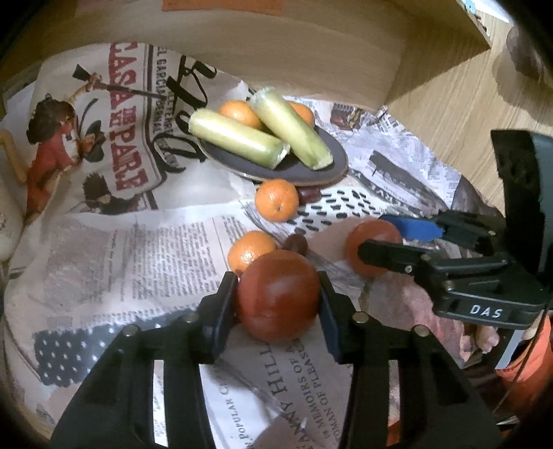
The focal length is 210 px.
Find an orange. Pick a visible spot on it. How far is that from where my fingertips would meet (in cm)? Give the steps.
Where the fingertips would meet: pixel (276, 278), depth ≈ 13.1 cm
Orange: pixel (277, 201), depth ≈ 16.9 cm
Ahead = object depth - fingertip depth = 16.9 - 13.1 = 3.8 cm
Right of the fingertips ≈ 0.1 cm
Down from the fingertips ≈ -5.1 cm
Distance = √(ahead² + right² + down²) = √(3.8² + 0.1² + (-5.1)²) = 6.4 cm
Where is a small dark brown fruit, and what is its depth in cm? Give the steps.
Location: (296, 244)
Opposite edges: (285, 239), (308, 247)
Size in the image = √((308 - 285)² + (247 - 239)²) = 24 px
True size ≈ 1.8 cm
Distance = focal length × true size / size in the image = 210 × 1.8 / 24 = 15.8 cm
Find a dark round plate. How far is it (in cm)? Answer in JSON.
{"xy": [290, 170], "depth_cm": 23.9}
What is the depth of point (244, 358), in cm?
10.3
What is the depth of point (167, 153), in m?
0.222
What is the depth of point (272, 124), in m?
0.218
